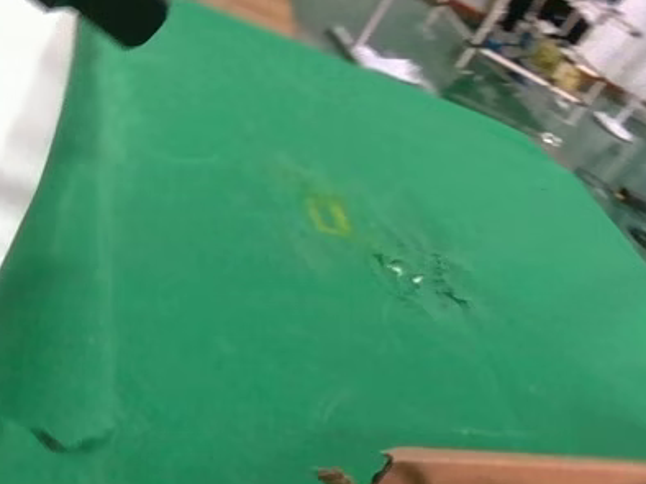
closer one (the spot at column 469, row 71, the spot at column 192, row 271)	the spot at column 192, row 271
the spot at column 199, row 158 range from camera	43.1 cm
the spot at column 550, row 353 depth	46.8 cm
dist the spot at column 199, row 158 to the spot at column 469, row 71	432.7 cm
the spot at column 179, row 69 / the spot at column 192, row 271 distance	22.9 cm
